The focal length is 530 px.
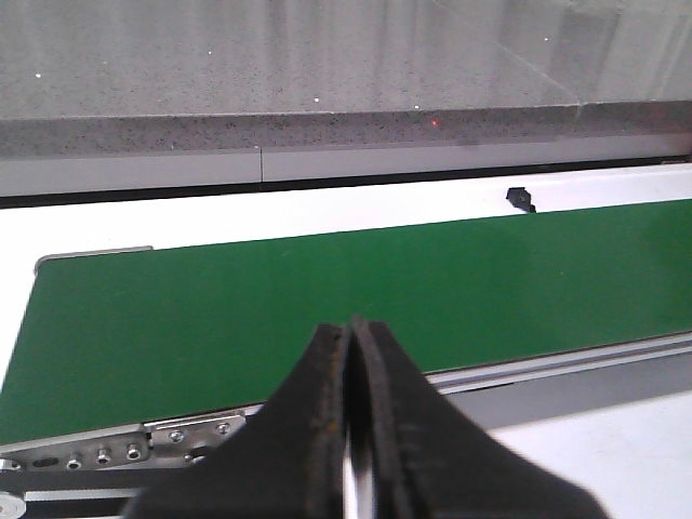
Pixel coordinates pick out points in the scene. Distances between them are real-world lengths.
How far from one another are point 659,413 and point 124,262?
0.410 metres

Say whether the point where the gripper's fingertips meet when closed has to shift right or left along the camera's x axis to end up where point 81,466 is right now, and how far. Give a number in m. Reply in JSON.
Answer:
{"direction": "left", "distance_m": 0.138}

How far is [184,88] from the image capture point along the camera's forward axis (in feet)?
1.946

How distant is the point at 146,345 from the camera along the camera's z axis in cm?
33.3

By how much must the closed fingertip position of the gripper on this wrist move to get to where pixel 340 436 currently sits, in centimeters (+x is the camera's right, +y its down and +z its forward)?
(0.0, -0.7, -4.6)

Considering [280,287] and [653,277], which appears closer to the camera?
[280,287]

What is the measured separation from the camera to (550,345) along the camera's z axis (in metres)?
0.356

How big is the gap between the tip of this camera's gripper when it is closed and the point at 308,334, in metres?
0.236

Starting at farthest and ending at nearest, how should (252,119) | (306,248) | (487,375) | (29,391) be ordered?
1. (252,119)
2. (306,248)
3. (487,375)
4. (29,391)

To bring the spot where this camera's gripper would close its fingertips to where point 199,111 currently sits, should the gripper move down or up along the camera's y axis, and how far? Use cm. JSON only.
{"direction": "up", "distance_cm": 16.2}

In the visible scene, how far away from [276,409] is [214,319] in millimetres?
291

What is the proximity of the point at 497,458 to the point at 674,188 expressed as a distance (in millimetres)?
757

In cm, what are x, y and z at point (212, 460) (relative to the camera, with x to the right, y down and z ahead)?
(-1.6, 2.6, 6.3)

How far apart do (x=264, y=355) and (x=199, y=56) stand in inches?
18.72

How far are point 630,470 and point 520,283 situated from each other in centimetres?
14.2

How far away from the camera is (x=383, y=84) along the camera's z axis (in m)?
0.651

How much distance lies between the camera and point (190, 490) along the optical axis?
0.055m

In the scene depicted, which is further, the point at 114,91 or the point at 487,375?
the point at 114,91

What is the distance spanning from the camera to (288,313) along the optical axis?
1.197 feet

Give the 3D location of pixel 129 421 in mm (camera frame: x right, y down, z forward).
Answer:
(-117, 99, 290)

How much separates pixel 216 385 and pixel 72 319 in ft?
0.363

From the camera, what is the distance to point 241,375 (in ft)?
1.048

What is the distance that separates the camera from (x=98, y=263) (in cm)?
39.1

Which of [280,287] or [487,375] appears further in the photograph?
[280,287]

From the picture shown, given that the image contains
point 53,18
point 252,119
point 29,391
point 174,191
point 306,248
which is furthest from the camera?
point 53,18

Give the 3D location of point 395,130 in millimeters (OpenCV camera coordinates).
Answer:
(55, -121, 600)

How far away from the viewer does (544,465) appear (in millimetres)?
358
